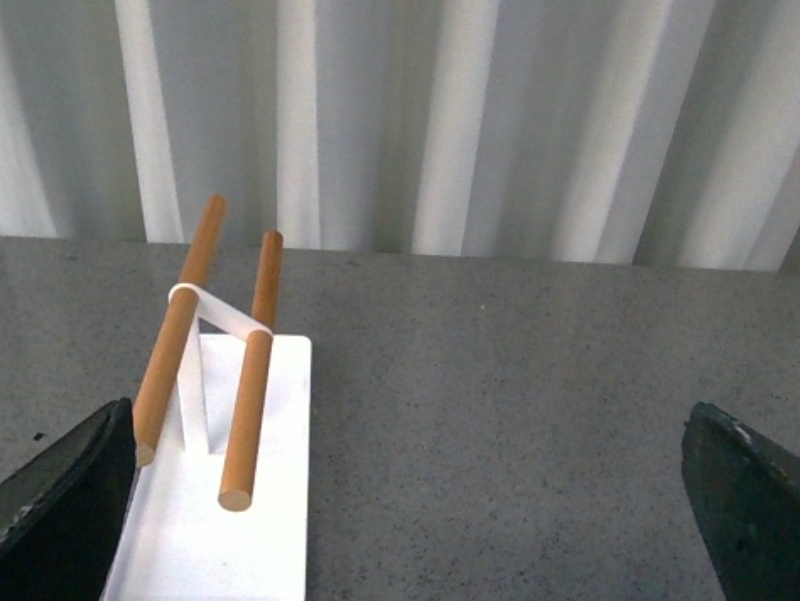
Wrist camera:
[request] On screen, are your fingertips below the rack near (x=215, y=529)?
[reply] No.
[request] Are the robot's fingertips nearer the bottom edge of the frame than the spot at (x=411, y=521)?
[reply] No.
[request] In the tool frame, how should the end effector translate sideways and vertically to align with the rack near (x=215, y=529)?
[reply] It's 3.3 inches left and 10.1 inches down in the gripper's frame.
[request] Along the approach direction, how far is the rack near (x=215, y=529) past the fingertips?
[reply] 7.8 inches along the approach axis.
